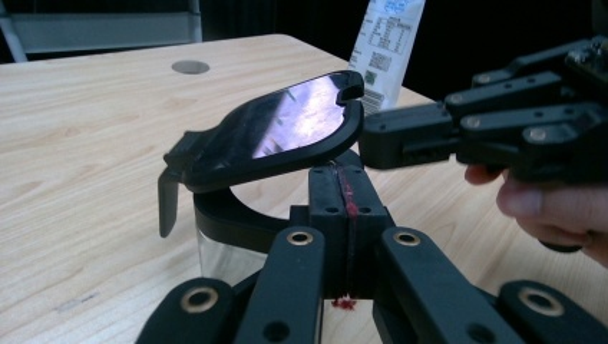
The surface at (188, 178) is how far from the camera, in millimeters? 128 mm
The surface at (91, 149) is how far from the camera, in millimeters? 264 mm
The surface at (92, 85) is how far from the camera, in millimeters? 349 mm
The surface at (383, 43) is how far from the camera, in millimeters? 315 mm
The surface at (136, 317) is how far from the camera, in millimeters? 166 mm
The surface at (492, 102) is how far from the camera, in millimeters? 137 mm
